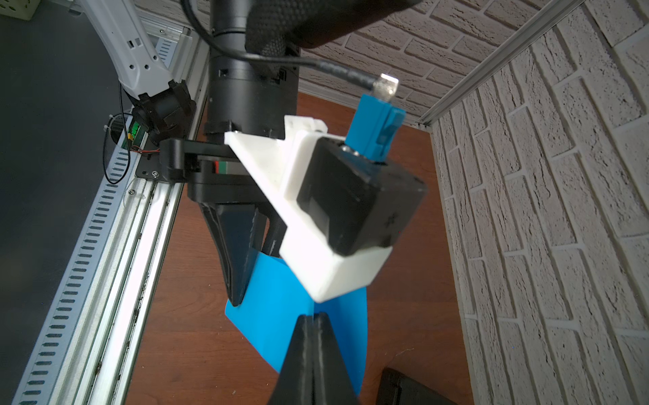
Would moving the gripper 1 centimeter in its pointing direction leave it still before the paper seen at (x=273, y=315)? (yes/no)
yes
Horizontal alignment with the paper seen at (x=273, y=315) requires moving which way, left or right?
left
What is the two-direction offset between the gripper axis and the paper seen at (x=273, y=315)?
1.0 inches left, 1.3 inches down
